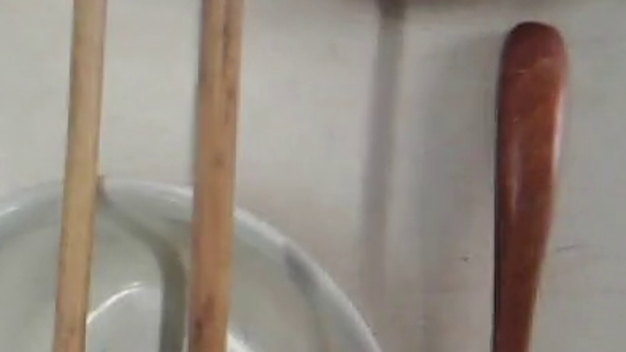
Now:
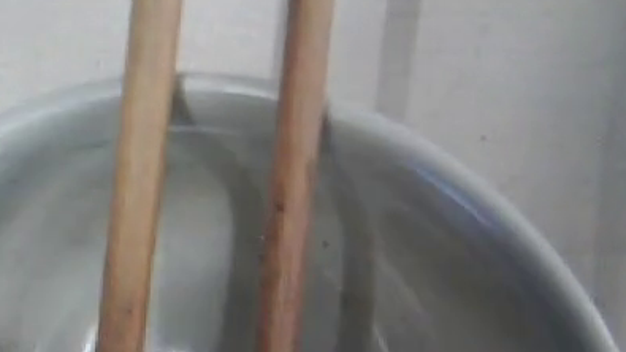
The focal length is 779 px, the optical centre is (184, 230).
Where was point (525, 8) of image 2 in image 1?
[355, 119]
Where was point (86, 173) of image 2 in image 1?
[49, 244]
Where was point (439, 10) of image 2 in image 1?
[298, 121]
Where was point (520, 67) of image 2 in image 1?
[355, 160]
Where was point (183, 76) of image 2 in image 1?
[103, 178]
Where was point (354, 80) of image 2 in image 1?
[243, 171]
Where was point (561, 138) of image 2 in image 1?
[386, 208]
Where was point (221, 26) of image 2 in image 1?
[149, 135]
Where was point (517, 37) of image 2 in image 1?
[351, 139]
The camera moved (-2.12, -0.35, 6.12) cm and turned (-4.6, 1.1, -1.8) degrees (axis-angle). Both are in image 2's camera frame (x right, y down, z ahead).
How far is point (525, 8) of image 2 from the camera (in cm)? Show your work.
In image 1: (355, 119)
Lens distortion: small
Corrected for the turn = (355, 119) rotated by (4.6, -1.1, 1.8) degrees = (346, 60)
Disparity in x = 346 - 525 = -179 px
Pixels from centre = 346 - 184 = 162 px
Depth = (focal length * move right - pixels from centre * move ahead) / disparity = (779 * (-2.12) - 162 * 6.12) / (-179) = (-1651.48 - 991.44) / (-179) = -2642.92 / (-179) = 14.8 cm
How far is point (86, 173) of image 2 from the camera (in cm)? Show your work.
In image 1: (49, 244)
Lens distortion: small
Corrected for the turn = (49, 244) rotated by (4.6, -1.1, 1.8) degrees = (34, 177)
Disparity in x = 34 - 86 = -52 px
Pixels from centre = 34 - 184 = -150 px
Depth = (focal length * move right - pixels from centre * move ahead) / disparity = (779 * (-2.12) - (-150) * 6.12) / (-52) = (-1651.48 - (-918)) / (-52) = -733.48 / (-52) = 14.1 cm
